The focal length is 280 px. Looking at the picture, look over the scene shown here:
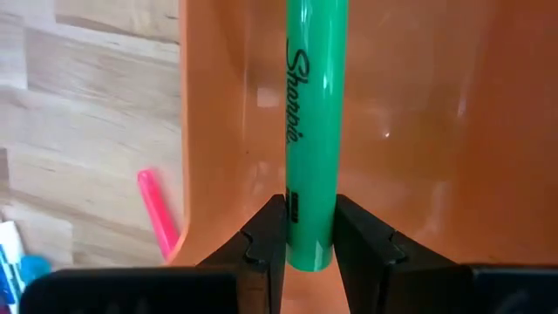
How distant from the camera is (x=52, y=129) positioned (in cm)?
18.4

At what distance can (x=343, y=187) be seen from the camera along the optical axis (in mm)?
162

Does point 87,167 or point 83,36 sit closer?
point 83,36

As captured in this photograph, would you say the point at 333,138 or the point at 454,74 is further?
the point at 454,74

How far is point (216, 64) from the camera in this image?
0.137 m

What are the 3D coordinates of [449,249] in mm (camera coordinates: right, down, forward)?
(96, 53, 163)

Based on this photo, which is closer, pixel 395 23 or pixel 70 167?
pixel 395 23

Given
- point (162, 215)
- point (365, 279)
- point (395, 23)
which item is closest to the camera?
point (365, 279)

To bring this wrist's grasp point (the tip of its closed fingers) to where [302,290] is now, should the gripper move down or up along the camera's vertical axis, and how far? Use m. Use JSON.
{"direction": "down", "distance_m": 0.069}

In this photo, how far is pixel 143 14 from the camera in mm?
157

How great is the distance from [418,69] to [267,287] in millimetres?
128

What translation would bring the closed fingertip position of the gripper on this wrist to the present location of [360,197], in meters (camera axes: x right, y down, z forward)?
(0.033, 0.004, 0.053)

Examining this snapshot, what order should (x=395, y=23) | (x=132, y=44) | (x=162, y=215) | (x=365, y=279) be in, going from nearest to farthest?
1. (x=365, y=279)
2. (x=395, y=23)
3. (x=132, y=44)
4. (x=162, y=215)

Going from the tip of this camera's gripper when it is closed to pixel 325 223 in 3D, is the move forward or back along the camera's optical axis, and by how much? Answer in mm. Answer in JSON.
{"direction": "back", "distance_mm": 18}

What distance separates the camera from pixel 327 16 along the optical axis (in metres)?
0.072

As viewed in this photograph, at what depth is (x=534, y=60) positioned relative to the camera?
136mm

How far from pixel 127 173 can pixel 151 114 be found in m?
0.044

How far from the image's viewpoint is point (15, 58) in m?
0.175

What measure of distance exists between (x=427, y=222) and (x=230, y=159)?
11.8 centimetres

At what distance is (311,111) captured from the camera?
0.079 meters

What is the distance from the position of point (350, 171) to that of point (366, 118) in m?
0.031

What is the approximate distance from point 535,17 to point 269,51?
12.8 cm

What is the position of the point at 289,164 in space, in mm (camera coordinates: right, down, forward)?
(2, 2, 88)

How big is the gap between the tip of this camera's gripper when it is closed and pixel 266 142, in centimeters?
6.4

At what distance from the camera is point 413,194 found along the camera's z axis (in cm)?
15.7

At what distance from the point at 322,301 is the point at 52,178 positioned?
0.663ft

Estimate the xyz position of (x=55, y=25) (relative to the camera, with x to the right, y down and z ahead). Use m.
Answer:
(-0.136, -0.079, 0.167)
